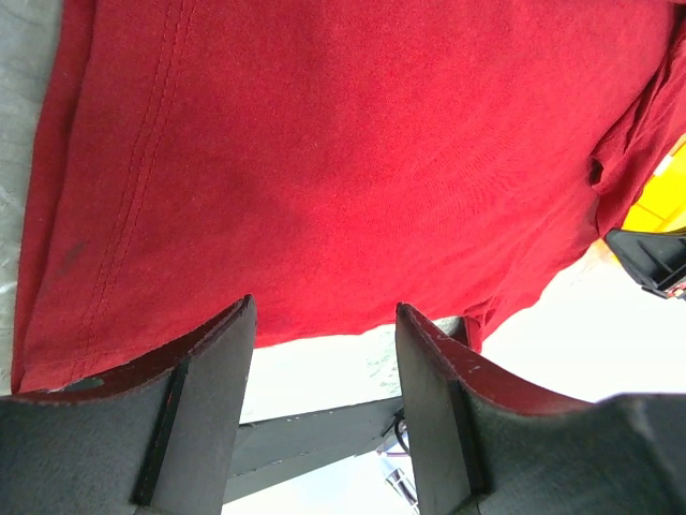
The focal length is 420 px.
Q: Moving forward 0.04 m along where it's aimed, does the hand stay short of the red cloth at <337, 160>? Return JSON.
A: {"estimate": true}
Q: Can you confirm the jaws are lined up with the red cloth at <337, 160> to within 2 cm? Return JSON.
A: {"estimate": true}
